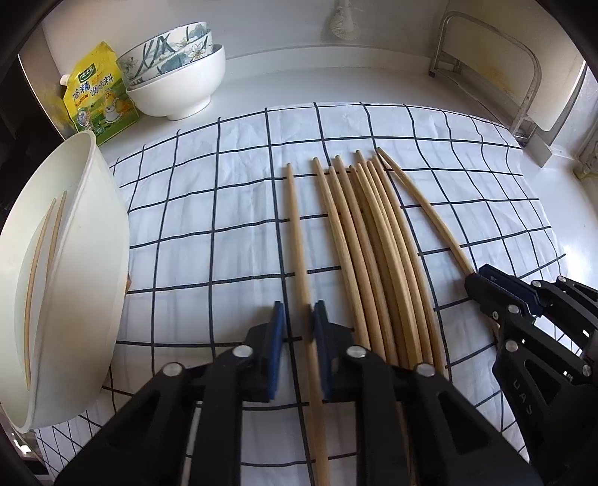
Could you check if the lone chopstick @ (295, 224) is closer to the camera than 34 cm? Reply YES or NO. YES
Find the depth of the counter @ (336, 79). It's 26.2 cm away.
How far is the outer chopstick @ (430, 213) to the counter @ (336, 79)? My estimate is 25.3 cm.
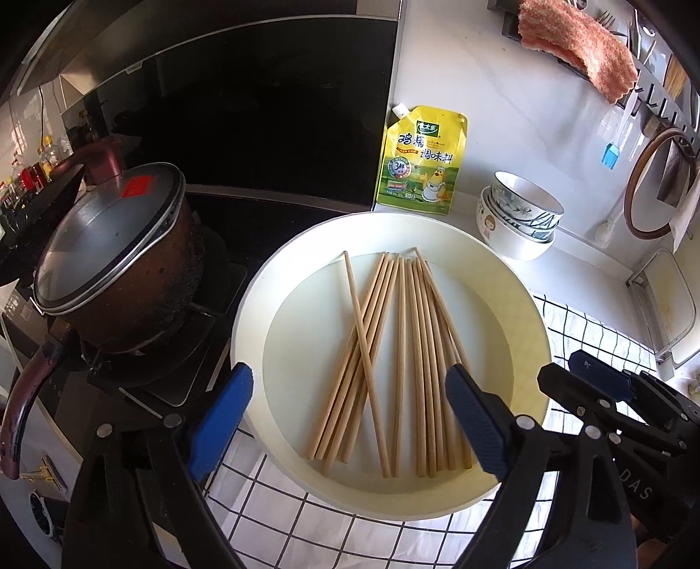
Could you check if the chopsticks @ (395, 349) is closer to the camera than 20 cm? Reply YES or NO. NO
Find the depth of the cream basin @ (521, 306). It's 24.6 cm away.
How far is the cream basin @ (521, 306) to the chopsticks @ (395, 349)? My estimate is 14.6 cm.
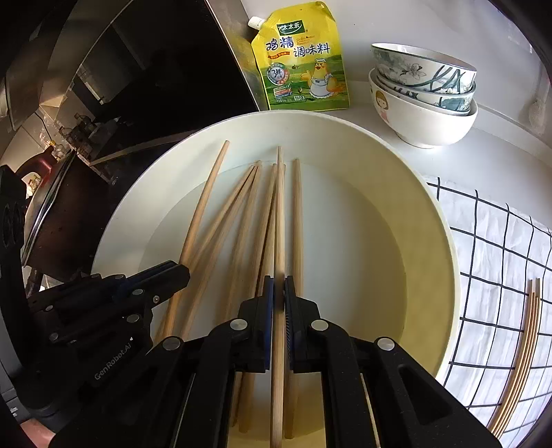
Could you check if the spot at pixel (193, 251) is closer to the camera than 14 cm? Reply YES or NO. NO
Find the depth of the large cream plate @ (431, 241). It's 9.5 cm away.
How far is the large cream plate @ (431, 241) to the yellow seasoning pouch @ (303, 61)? My estimate is 27.9 cm.
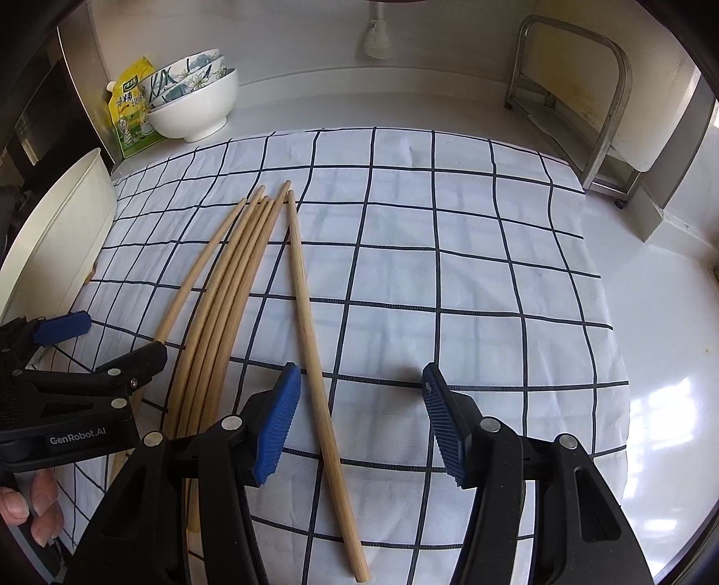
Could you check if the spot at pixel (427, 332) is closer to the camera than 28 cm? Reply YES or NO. YES
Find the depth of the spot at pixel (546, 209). It's 16.7 cm away.
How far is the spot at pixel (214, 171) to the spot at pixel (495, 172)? My estimate is 24.2 cm.
